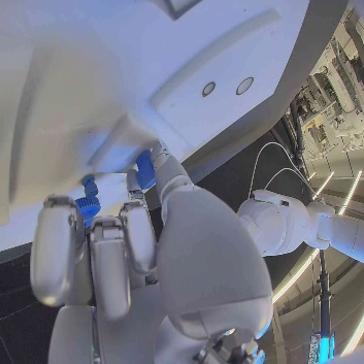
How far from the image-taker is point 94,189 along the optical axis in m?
0.115

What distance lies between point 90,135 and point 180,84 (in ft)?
0.217

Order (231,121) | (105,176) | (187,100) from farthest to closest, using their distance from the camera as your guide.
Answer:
(231,121), (105,176), (187,100)

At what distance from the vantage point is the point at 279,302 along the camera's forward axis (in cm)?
199.9

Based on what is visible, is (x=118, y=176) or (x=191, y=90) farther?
(x=118, y=176)

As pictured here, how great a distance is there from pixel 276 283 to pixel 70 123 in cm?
150.8

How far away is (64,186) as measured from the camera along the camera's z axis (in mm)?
97

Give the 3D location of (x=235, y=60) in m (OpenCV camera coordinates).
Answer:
(0.041, -0.073, 0.087)

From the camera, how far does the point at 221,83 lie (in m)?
0.104

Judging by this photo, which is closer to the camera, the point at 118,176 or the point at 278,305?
the point at 118,176

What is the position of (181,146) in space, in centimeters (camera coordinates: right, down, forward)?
(-0.1, -3.6, 18.0)

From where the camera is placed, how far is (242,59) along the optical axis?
0.089m

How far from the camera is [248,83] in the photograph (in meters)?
0.122

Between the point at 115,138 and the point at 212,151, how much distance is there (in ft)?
0.827

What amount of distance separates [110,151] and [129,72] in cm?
5.2

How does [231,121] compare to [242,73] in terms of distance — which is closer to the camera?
[242,73]

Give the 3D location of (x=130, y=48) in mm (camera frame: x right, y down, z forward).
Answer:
(-23, -52, 54)

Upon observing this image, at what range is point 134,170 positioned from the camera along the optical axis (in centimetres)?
13.4

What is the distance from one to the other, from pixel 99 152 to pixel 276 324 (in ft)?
9.585

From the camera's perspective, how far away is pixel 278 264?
0.985 m

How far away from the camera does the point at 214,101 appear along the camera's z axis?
125 mm

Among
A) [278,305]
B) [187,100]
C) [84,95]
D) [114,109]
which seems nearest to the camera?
[84,95]

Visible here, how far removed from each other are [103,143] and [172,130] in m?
0.068
